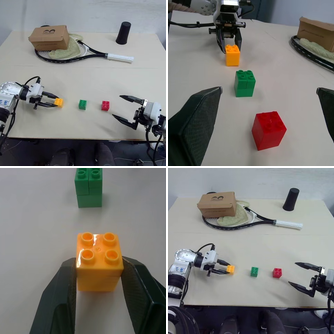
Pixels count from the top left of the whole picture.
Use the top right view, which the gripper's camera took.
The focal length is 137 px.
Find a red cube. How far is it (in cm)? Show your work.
Position in the image: (269, 129)
Edges: (264, 112), (273, 147)
Span in the image = √((273 - 264)² + (147 - 112)²) = 36 px
True span ≈ 4.6 cm
Depth = focal length × true span / span in the image = 137 × 4.6 / 36 = 17.5 cm
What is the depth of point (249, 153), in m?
0.17
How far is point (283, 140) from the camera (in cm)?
19.0
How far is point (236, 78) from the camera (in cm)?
24.1
